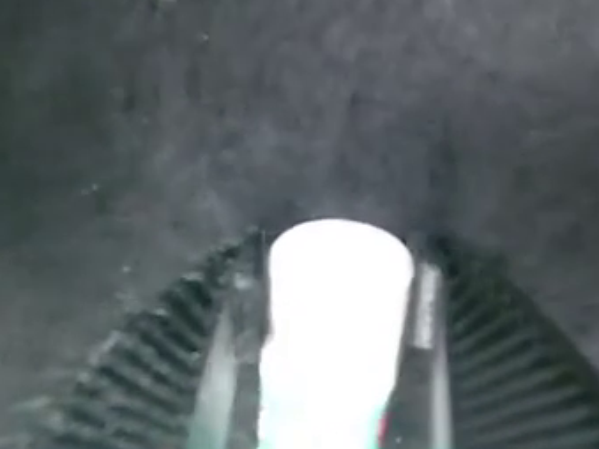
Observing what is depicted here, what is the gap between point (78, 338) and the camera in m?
0.139

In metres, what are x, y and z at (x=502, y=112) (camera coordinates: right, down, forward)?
(0.028, -0.015, 0.108)

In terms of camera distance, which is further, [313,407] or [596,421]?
[313,407]

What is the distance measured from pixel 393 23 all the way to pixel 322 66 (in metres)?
0.011

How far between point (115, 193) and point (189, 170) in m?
0.012

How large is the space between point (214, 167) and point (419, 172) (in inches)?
1.18

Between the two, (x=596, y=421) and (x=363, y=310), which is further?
(x=363, y=310)

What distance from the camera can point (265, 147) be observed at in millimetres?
115

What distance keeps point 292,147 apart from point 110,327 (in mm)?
47

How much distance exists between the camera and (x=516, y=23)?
0.101m

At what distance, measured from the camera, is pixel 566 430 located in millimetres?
92

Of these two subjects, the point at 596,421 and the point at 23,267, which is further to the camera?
the point at 23,267

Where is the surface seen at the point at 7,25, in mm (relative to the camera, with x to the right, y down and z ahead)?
(-39, -27, 108)

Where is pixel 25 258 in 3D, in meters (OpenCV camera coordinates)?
(-0.043, 0.005, 0.131)

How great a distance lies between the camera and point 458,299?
0.113m

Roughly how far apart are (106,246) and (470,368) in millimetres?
60

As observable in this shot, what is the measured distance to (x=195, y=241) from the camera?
0.125 meters

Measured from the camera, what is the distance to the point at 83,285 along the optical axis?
0.133m

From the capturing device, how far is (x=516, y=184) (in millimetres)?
114

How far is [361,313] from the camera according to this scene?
0.392 ft
